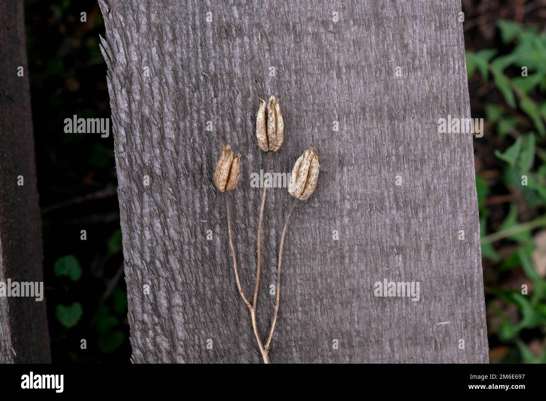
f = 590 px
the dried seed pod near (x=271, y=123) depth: 8.3 inches.
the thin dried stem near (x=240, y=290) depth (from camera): 8.6 inches.
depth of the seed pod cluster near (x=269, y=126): 8.3 inches.
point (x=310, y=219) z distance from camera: 8.7 inches.
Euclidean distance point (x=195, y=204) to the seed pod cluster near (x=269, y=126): 1.6 inches.
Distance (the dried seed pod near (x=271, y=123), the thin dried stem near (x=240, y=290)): 2.4 inches.
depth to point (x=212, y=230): 8.6 inches.
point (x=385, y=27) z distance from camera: 8.6 inches.
